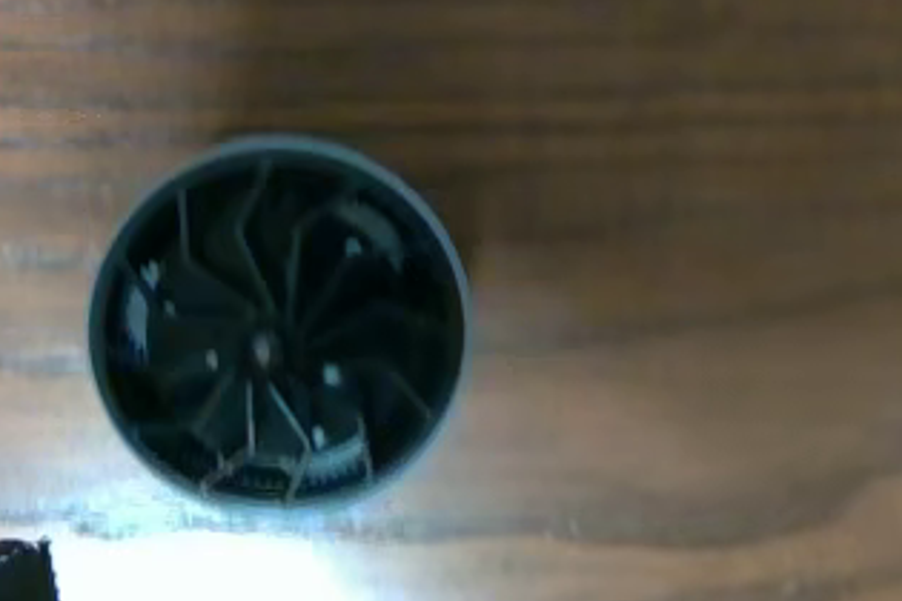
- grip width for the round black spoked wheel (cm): 4.9
